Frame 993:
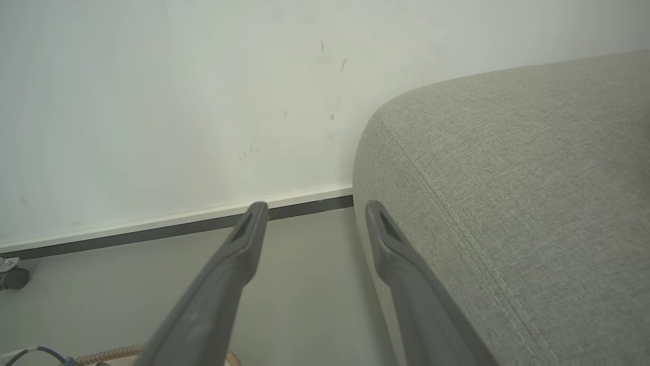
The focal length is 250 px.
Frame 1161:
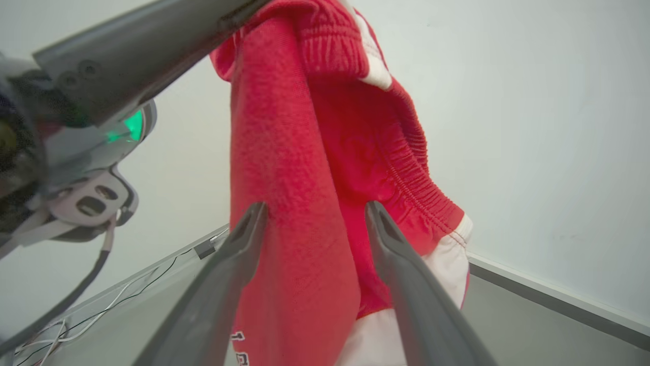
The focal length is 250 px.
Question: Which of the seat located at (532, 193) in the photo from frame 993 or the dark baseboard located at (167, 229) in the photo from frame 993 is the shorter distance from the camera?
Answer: the seat

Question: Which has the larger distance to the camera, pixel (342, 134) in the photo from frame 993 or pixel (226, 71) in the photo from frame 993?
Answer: pixel (342, 134) in the photo from frame 993

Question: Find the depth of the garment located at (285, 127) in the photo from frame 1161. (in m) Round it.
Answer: about 0.10 meters

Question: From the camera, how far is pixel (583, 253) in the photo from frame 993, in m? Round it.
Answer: about 0.12 meters

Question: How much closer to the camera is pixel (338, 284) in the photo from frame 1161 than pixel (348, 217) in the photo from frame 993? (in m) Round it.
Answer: 0.51 meters

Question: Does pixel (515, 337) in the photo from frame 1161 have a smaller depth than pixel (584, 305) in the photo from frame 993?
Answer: no

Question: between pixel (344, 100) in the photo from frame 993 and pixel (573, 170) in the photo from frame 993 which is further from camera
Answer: pixel (344, 100) in the photo from frame 993

